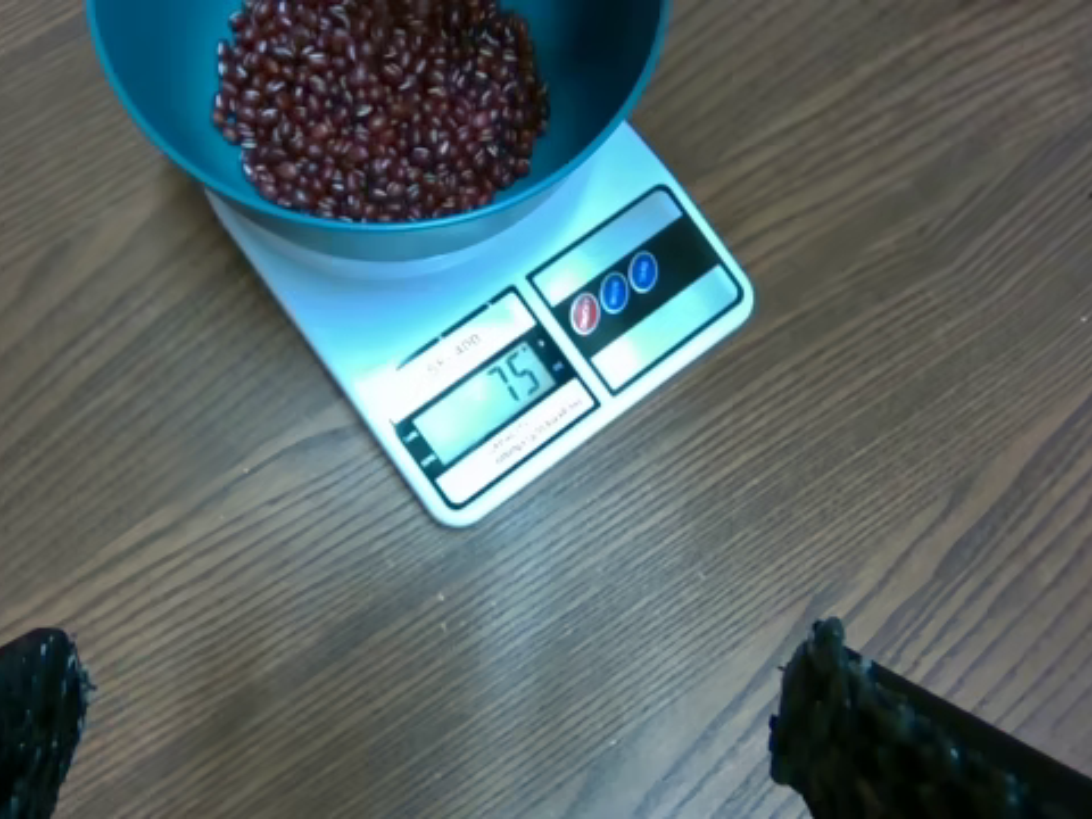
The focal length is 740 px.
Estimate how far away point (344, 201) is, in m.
0.251
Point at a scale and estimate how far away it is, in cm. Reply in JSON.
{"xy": [494, 344], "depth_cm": 27.3}
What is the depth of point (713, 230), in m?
0.306
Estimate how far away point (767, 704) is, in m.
0.269
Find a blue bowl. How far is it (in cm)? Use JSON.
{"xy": [155, 35], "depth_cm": 23.4}
